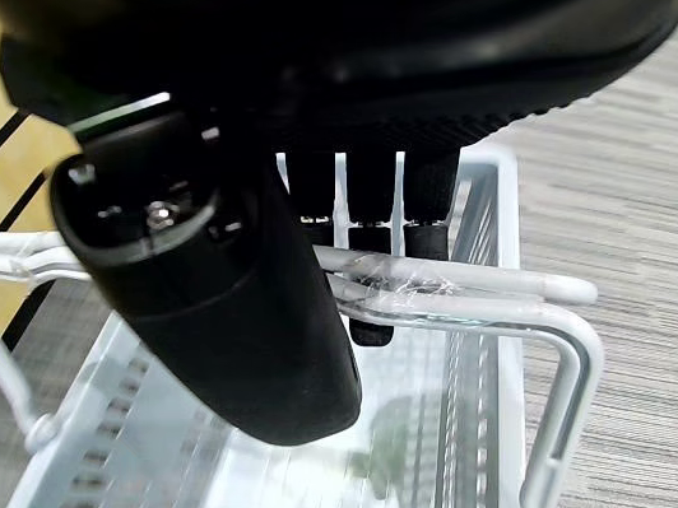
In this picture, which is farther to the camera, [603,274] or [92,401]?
[603,274]

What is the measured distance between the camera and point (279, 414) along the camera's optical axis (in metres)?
0.084

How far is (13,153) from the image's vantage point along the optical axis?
53.2 centimetres

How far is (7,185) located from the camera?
1.733ft

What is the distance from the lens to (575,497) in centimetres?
53.8

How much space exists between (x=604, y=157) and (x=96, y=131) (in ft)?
3.898

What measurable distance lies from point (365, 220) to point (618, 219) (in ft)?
3.162

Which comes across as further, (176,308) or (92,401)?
(92,401)

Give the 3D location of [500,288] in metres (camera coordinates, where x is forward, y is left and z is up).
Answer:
(0.092, -0.039, -0.008)

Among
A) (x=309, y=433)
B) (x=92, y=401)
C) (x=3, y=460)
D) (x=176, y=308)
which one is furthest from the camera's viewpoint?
(x=3, y=460)

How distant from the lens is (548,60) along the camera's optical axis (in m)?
0.053

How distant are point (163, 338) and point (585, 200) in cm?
102.8

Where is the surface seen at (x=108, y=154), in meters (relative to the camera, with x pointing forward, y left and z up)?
(0.058, 0.034, 0.015)

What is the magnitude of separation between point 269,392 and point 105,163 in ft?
0.167

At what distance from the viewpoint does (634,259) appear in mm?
798

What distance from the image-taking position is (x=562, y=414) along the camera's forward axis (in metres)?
0.117

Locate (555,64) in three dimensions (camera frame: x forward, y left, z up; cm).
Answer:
(5.4, -3.0, 2.6)

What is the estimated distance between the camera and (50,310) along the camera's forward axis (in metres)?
0.664

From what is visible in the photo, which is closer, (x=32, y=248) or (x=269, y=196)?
(x=269, y=196)

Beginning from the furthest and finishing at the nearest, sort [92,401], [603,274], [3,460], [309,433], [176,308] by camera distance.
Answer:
1. [603,274]
2. [3,460]
3. [92,401]
4. [309,433]
5. [176,308]

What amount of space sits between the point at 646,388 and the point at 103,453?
0.783m

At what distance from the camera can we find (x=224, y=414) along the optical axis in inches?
3.29

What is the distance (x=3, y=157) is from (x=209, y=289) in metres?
0.637
